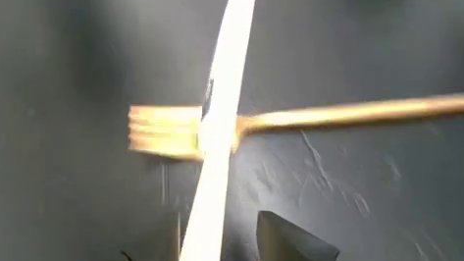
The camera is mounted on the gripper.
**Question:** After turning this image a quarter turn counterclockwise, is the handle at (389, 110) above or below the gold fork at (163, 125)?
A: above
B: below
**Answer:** A

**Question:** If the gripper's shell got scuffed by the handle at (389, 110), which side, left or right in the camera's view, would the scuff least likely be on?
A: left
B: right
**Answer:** A

